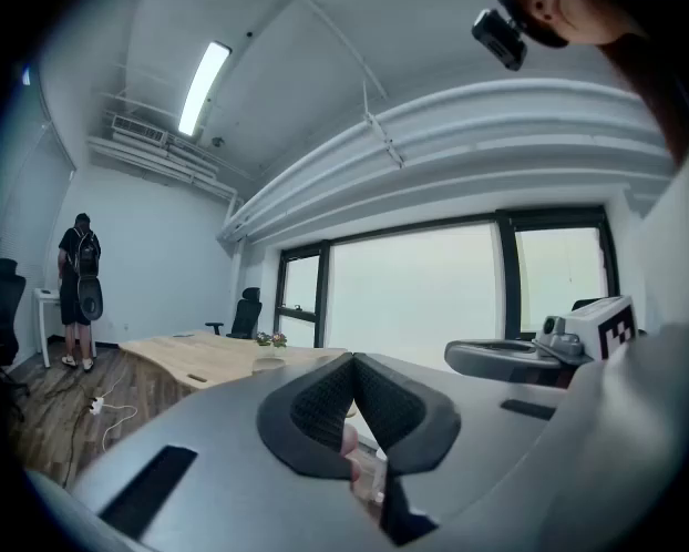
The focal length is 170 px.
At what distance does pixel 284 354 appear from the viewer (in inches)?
40.18

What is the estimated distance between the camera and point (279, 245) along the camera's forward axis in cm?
216.3

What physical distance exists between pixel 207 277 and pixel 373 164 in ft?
9.740

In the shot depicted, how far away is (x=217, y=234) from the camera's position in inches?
94.06

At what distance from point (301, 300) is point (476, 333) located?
187.0cm

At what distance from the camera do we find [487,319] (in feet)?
3.100

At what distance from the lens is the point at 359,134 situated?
74.4 centimetres

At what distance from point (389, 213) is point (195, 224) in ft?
9.862

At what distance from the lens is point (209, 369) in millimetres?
623

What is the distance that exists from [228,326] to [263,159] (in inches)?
108.42

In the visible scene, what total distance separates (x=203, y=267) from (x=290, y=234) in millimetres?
1807

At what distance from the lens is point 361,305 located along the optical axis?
160.9 cm

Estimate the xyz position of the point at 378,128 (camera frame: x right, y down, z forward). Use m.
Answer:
(0.170, -0.764, 0.683)

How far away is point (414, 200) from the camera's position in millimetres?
1056

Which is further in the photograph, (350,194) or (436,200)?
(350,194)

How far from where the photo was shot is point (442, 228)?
121.9cm

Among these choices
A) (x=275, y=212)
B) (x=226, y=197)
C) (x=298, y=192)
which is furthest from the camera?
(x=226, y=197)

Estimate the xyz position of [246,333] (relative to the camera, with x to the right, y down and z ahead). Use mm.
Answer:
(-1108, 645, 1690)

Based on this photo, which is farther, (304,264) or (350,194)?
(304,264)

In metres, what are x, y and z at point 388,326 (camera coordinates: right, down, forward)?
(0.387, 0.449, 1.422)

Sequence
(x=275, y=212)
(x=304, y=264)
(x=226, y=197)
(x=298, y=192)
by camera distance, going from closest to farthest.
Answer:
(x=298, y=192) < (x=275, y=212) < (x=304, y=264) < (x=226, y=197)

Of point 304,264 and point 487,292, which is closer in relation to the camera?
point 487,292

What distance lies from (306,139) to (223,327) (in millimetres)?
3187
